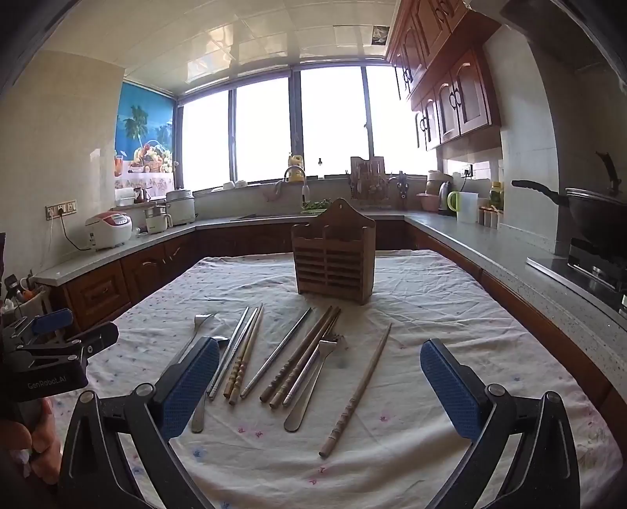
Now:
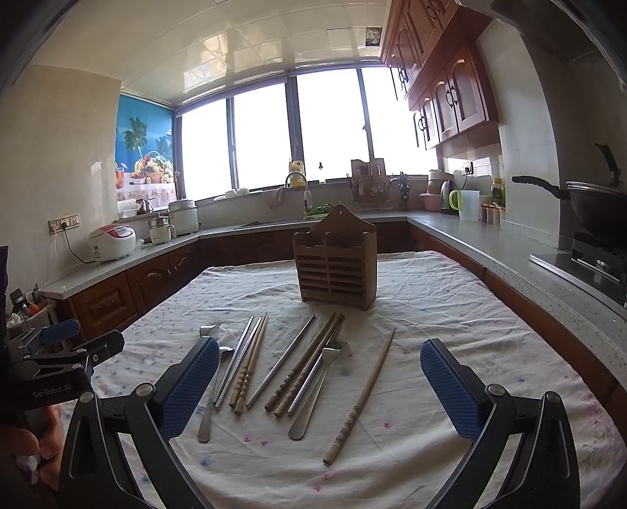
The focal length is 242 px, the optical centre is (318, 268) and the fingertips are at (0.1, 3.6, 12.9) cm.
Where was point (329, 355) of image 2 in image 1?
[325, 348]
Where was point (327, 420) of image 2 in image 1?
[323, 412]
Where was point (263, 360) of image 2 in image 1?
[258, 350]
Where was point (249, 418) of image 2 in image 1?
[243, 409]
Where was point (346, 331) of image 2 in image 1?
[343, 324]
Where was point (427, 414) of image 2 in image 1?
[424, 409]
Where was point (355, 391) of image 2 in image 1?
[352, 383]
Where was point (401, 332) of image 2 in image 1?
[397, 327]
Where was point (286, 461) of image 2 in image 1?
[281, 453]
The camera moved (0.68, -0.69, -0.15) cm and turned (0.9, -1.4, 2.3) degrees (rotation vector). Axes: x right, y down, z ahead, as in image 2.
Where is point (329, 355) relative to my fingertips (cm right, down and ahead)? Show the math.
Same point in image 1: (325, 348)
Lens distortion: small
Corrected for the turn = (325, 348) rotated by (-0.9, 1.4, -2.3) degrees = (334, 352)
Parallax in x = 334 - 329 = 5 px, too small to triangulate
Depth ~ 30.9 cm
Right of the camera ~ 1.5 cm
Down from the camera ~ 11.6 cm
From the fingertips = (right, down, depth) - fingertips = (1.5, 11.6, 30.9) - (0.1, 3.6, 12.9) = (1.4, 8.0, 18.0) cm
Between the fingers? no
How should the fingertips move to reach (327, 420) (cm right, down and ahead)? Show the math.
Same point in image 1: (323, 412)
Lens distortion: too large to triangulate
Depth ~ 20.5 cm
Right of the camera ~ 0.8 cm
Down from the camera ~ 14.9 cm
From the fingertips = (right, down, depth) - fingertips = (0.8, 14.9, 20.5) - (0.1, 3.6, 12.9) = (0.7, 11.3, 7.6) cm
Between the fingers? no
